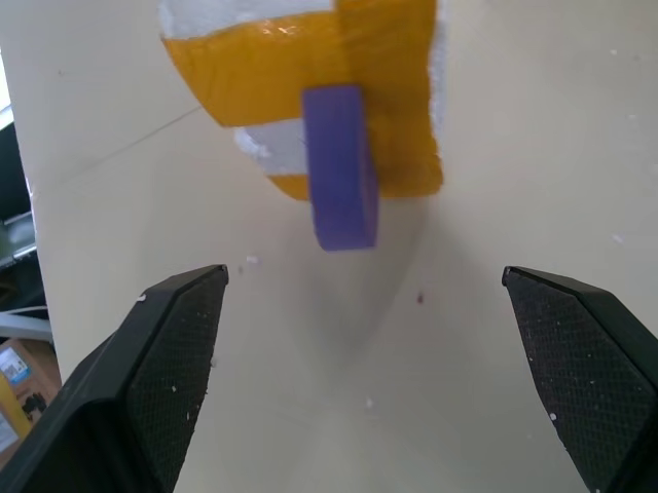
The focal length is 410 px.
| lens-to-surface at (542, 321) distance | 8.8 cm |
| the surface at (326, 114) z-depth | 14.7 cm |
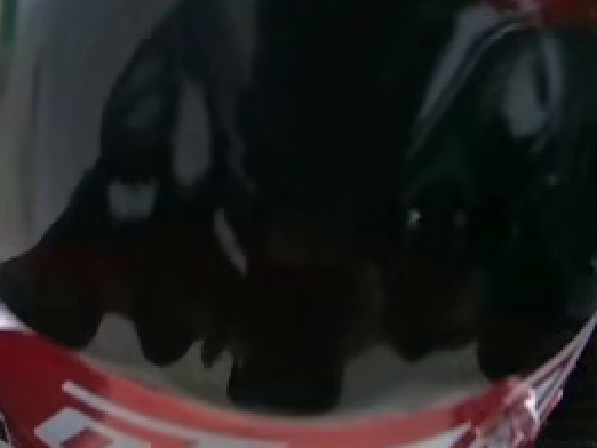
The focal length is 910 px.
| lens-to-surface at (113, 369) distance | 6.0 cm |
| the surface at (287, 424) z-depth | 6.1 cm |
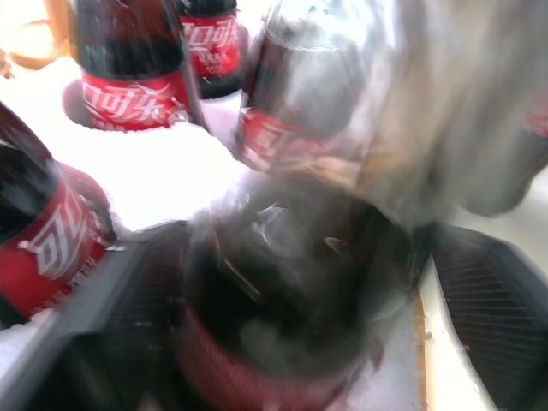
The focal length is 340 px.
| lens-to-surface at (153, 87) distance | 13.8 cm |
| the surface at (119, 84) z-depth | 13.4 cm |
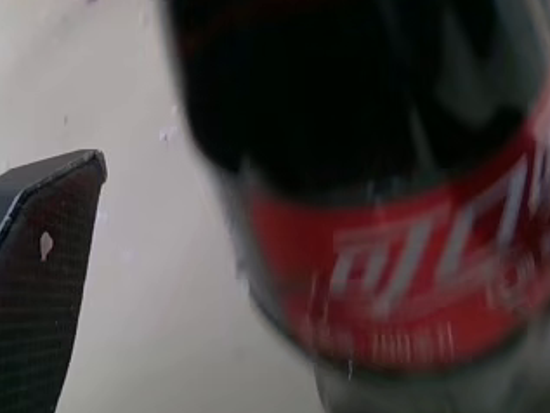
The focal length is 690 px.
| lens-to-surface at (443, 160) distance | 7.9 cm |
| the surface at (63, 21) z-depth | 31.1 cm |
